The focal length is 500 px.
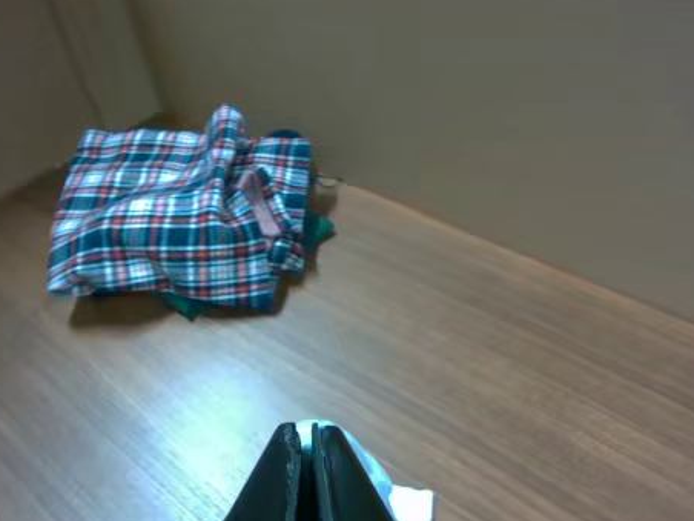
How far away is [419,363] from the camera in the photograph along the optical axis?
45.2cm

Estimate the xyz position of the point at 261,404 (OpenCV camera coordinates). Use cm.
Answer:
(-7.5, 12.6, 42.9)

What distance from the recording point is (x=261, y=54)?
614 mm

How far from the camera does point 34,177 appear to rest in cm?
71.3

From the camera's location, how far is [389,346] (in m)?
0.47

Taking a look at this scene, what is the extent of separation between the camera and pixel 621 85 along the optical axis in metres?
0.39

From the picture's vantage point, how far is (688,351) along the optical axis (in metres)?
0.45

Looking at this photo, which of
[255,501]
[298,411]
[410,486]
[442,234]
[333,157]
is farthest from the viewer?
[333,157]

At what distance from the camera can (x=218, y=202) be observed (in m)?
0.48

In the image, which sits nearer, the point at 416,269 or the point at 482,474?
the point at 482,474

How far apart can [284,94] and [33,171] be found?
0.41 m

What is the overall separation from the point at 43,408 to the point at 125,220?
0.617 ft

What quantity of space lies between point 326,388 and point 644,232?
309 millimetres

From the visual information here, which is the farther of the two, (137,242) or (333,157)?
(333,157)

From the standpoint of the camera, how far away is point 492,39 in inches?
16.78

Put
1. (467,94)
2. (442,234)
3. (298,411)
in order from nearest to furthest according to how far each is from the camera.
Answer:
(298,411) → (467,94) → (442,234)

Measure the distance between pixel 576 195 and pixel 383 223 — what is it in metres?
0.21

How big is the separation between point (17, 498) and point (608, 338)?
519 millimetres

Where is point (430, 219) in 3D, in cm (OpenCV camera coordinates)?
(9.8, -4.9, 59.5)

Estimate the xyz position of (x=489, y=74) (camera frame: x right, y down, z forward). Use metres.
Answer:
(0.125, -0.164, 0.447)

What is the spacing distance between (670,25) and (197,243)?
0.41 m

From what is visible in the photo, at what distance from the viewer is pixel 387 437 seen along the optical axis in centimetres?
40.2

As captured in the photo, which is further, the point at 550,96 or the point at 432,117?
the point at 432,117
